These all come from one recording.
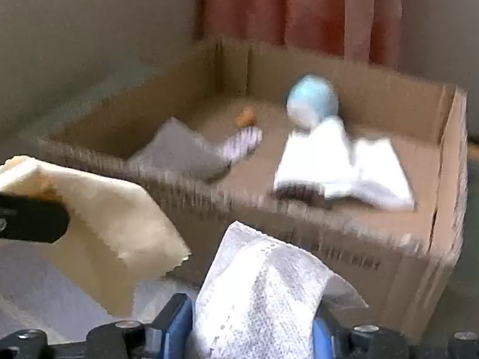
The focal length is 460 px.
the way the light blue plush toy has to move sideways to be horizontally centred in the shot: left.
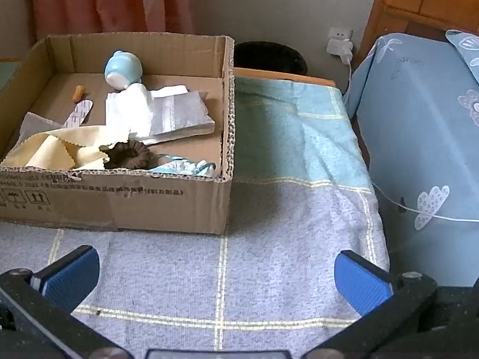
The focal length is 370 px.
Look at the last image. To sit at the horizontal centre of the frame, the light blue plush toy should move right.
